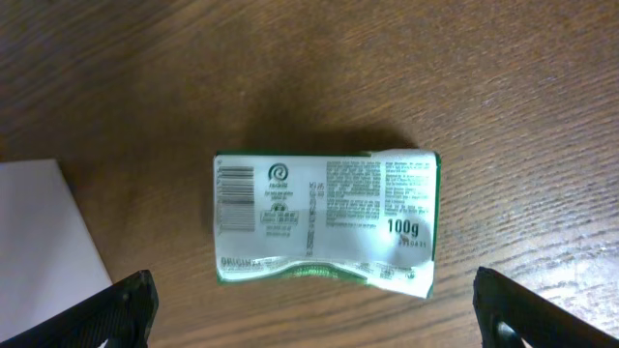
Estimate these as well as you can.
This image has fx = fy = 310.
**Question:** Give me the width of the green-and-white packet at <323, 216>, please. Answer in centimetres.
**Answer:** 4.7 cm.

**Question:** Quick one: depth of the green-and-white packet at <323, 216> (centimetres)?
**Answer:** 11.8 cm.

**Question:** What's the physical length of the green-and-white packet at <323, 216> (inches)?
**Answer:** 3.3 in.

